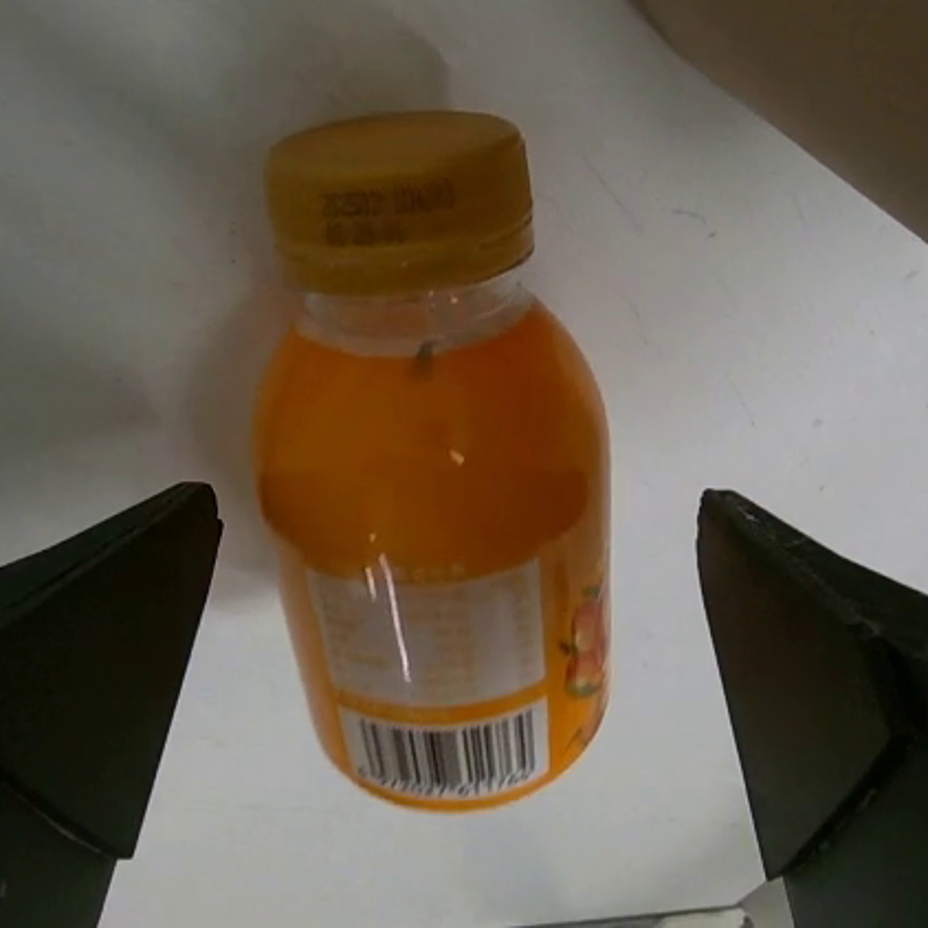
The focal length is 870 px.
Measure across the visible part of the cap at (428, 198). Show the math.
Actual span ≈ 3.7 cm
Endpoints: (271, 217), (528, 187)
Span in the image = sqrt((528 - 271)^2 + (217 - 187)^2) = 259 px
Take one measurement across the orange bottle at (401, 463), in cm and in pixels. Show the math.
Actual span ≈ 5.5 cm
Endpoints: (259, 473), (606, 451)
Span in the image = sqrt((606 - 259)^2 + (473 - 451)^2) = 348 px
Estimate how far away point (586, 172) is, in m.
0.170
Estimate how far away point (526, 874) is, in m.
0.440
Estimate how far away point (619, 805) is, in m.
0.432
